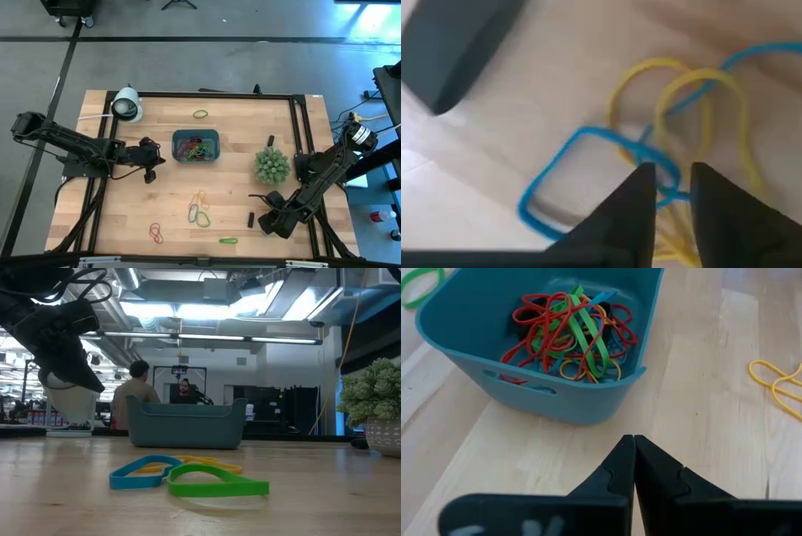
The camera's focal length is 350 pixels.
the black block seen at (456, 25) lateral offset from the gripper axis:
left: 6.8 cm
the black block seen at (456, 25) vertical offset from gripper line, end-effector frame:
up: 4.5 cm
